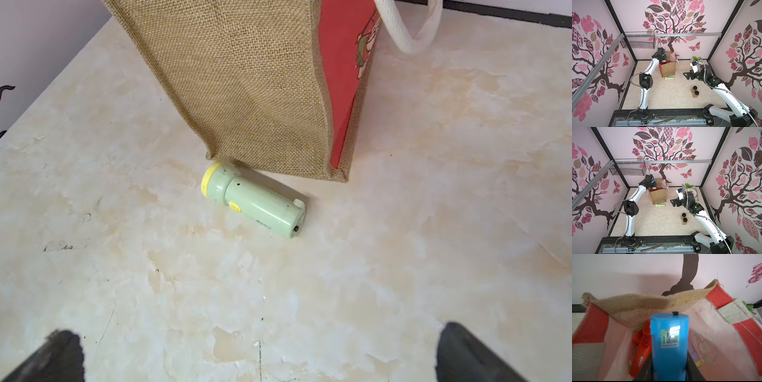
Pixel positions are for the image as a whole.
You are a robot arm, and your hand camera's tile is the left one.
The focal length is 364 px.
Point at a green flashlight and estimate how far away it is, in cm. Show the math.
Position in the image: (254, 204)
Opposite edges: (203, 174), (302, 223)
Size in the image = √((302 - 203)² + (223 - 174)²) = 110 px
Real size ≈ 12.4 cm
Distance = focal length · real size / size in the image = 364 · 12.4 / 110 = 41.0 cm
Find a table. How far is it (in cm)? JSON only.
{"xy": [427, 224], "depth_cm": 37.2}
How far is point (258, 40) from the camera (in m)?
0.297
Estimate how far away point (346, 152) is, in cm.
43.1
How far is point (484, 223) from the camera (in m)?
0.357
